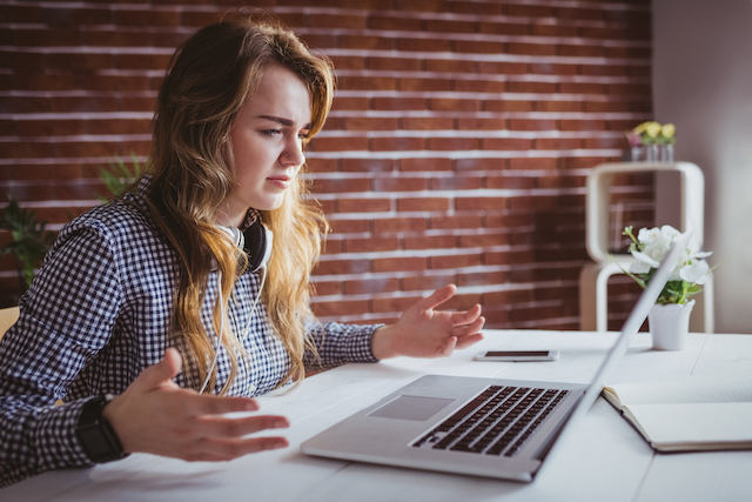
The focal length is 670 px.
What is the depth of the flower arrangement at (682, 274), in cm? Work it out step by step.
Opposite edges: (629, 269), (711, 269)
Physical span across the view ≈ 18.4 cm
Span in the image = 711 - 629 = 82 px
Depth = focal length × physical span / span in the image = 670 × 18.4 / 82 = 150.3 cm
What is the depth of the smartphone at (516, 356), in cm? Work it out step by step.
Opposite edges: (475, 355), (558, 355)
Physical span across the view ≈ 18.0 cm
Span in the image = 558 - 475 = 83 px
Depth = focal length × physical span / span in the image = 670 × 18.0 / 83 = 145.3 cm
